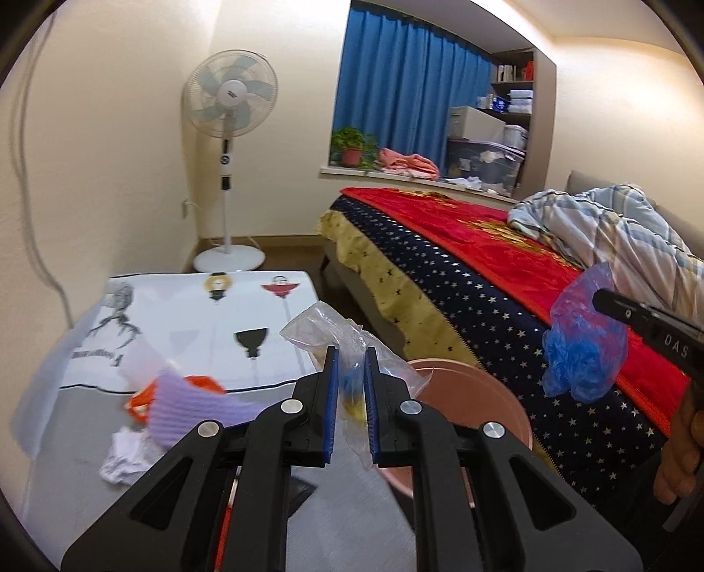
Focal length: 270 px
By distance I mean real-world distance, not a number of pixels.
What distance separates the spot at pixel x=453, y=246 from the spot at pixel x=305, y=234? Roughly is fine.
1.3 metres

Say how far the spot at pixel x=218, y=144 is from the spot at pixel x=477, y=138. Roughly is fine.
2.1 metres

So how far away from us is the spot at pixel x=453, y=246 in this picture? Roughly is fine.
0.5 metres

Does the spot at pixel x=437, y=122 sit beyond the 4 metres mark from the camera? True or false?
False

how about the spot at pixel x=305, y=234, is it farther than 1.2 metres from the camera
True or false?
True

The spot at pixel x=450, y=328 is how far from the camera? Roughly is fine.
0.5 metres

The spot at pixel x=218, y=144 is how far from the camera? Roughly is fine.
1.2 metres

